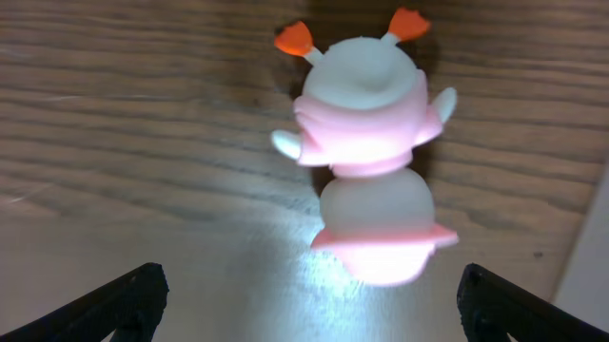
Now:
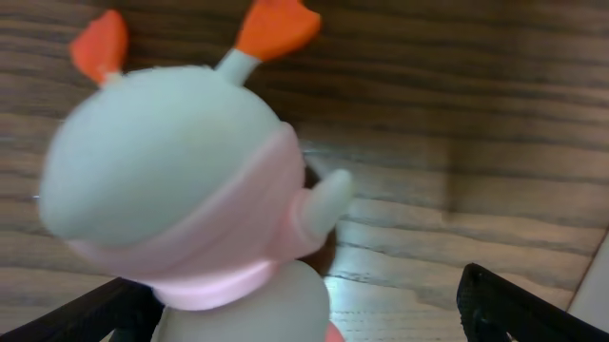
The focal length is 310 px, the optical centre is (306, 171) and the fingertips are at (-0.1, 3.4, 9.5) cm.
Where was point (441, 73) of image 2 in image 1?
[486, 55]
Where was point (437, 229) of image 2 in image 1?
[483, 163]
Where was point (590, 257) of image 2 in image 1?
[592, 186]
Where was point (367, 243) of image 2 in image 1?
[436, 173]
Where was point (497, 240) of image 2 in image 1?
[527, 173]
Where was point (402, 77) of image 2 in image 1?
[463, 59]
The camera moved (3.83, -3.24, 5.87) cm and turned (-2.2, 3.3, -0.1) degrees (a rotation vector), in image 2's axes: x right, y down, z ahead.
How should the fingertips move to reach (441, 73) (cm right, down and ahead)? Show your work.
Same point in image 1: (486, 55)
Lens distortion: small
Without the rotation = (486, 55) rotated by (2.2, -3.3, 0.1) degrees = (466, 45)
Parallax in y = 45 - 73 = -28 px
Pixels from centre = 45 - 171 = -126 px
Depth = (focal length · move down - pixels from centre · move ahead) / parallax = (310 · (-3.24) - (-126) · 5.87) / (-28) = (-1004.4 - (-739.62)) / (-28) = -264.78 / (-28) = 9.5 cm
Right of the camera = (x - centre x) · depth / focal length = (441 - 306) · 9.5 / 310 = 4.1 cm
Down from the camera = (y - centre y) · depth / focal length = (73 - 171) · 9.5 / 310 = -3.0 cm
Offset = (right, down, depth) - fingertips = (4.1, -3.0, 9.5) - (-0.1, 3.4, 9.5) = (4.2, -6.4, 0.0) cm
Between the fingers? no
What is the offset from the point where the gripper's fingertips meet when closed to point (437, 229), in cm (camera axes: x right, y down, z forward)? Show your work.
Same point in image 1: (483, 163)
Lens distortion: small
Without the rotation = (483, 163) rotated by (2.2, -3.3, 0.1) degrees = (460, 152)
Parallax in y = 152 - 229 = -77 px
Pixels from centre = 152 - 171 = -19 px
Depth = (focal length · move down - pixels from centre · move ahead) / parallax = (310 · (-3.24) - (-19) · 5.87) / (-77) = (-1004.4 - (-111.53)) / (-77) = -892.87 / (-77) = 11.6 cm
Right of the camera = (x - centre x) · depth / focal length = (437 - 306) · 11.6 / 310 = 4.9 cm
Down from the camera = (y - centre y) · depth / focal length = (229 - 171) · 11.6 / 310 = 2.2 cm
Offset = (right, down, depth) - fingertips = (4.9, 2.2, 11.6) - (-0.1, 3.4, 9.5) = (5.0, -1.2, 2.1) cm
Between the fingers? no
